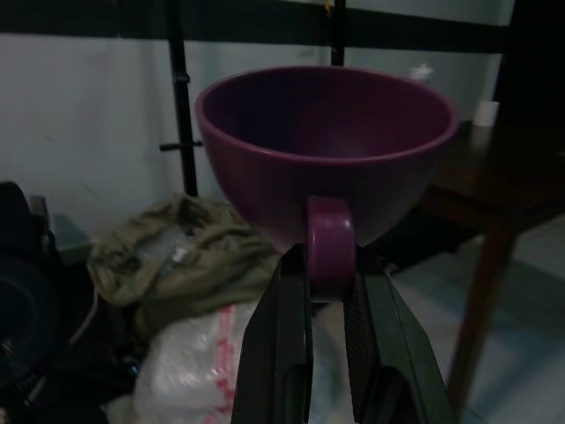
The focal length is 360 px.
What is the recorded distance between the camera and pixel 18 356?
0.782m

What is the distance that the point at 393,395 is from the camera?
6.9cm

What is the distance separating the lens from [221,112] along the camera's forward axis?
14.6 centimetres

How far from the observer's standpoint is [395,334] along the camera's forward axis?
7.3cm

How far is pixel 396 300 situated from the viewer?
3.18 inches

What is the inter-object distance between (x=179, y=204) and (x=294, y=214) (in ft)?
3.594

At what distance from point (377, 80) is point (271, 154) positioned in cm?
9.0

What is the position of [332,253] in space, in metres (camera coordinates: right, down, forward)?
(0.013, 0.011, 0.088)

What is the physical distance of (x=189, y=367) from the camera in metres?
0.895

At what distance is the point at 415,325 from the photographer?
7.6 cm

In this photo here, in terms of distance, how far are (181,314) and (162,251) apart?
0.201m

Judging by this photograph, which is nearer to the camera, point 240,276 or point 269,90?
point 269,90

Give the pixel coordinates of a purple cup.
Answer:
(327,141)

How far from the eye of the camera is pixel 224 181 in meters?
0.120

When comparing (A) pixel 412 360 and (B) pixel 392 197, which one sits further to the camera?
(B) pixel 392 197

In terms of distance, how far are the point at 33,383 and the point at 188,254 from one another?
43.9 centimetres

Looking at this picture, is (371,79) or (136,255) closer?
(371,79)

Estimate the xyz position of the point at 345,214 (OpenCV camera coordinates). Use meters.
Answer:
(0.017, 0.002, 0.093)
